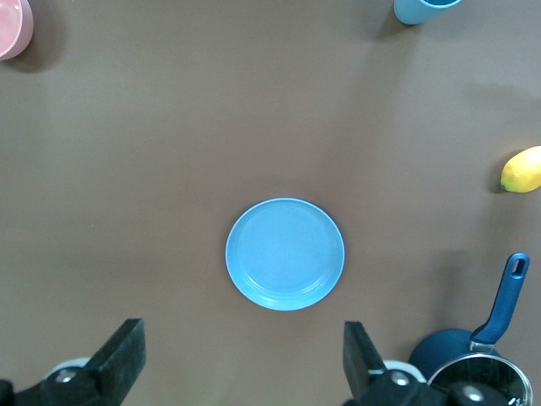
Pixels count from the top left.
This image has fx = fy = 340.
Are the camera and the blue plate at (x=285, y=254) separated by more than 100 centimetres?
no
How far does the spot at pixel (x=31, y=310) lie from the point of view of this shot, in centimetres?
63.1 centimetres
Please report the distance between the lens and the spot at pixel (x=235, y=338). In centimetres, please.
62.3 centimetres
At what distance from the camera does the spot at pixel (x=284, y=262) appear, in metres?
0.586 metres
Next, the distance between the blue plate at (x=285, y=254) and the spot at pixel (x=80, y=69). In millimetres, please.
453 millimetres
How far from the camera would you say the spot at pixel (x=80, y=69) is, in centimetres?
54.5 centimetres
